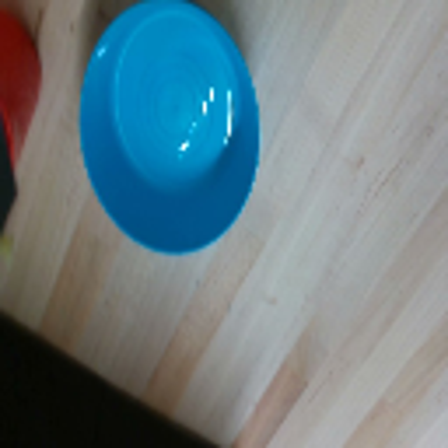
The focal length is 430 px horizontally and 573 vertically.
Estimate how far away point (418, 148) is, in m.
0.33
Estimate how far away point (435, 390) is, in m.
0.41
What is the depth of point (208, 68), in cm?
32.5
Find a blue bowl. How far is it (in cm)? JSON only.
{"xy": [169, 124], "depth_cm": 33.9}
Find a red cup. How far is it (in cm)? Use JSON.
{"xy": [15, 71], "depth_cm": 30.1}
